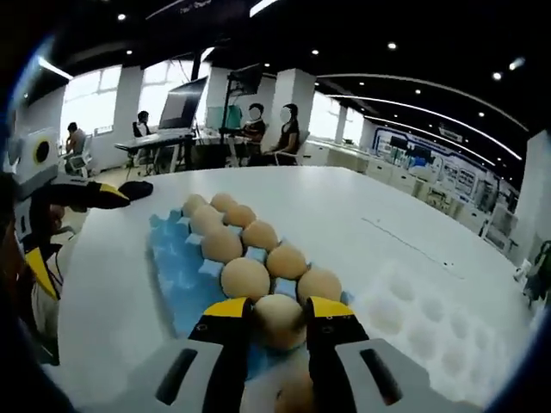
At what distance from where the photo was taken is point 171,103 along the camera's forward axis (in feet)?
2.069

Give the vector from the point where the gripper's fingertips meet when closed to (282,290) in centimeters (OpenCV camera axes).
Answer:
(-0.8, 0.9, 1.6)

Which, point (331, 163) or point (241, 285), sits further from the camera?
point (331, 163)

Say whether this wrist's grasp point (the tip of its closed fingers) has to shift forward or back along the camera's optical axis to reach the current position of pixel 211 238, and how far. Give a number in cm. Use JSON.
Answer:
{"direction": "forward", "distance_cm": 3.8}

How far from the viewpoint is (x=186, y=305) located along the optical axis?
0.121 meters

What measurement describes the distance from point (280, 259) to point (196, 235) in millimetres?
97

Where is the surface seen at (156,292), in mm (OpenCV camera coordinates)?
(-129, 83, 147)

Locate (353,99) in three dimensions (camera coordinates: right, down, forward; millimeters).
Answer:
(2459, -3755, 4741)

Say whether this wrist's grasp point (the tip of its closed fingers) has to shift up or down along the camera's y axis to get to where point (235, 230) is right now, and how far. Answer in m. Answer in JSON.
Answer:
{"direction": "up", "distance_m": 0.036}

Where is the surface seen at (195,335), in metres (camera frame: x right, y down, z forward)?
(-0.034, 0.051, 0.058)

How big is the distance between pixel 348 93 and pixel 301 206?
19.561 feet

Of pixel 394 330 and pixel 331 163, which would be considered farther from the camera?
pixel 331 163

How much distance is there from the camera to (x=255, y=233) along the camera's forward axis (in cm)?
19.1

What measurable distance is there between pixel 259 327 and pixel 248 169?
0.614 meters

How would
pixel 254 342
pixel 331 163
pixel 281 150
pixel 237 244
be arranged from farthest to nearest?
pixel 331 163 → pixel 281 150 → pixel 237 244 → pixel 254 342

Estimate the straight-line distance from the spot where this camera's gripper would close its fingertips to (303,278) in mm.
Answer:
26

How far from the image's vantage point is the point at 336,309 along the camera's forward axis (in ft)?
0.292

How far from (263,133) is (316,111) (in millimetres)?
3472

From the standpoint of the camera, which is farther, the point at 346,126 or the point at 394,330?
the point at 346,126

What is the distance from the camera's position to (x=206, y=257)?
163 millimetres

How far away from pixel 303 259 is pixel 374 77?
4.785 m

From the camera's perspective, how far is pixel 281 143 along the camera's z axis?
2134mm

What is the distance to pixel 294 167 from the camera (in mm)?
797

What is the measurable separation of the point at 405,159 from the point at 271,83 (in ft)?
14.852

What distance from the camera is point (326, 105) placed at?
16.257 feet

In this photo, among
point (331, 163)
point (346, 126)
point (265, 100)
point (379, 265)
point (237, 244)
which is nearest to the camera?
point (237, 244)

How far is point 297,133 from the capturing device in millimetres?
2065
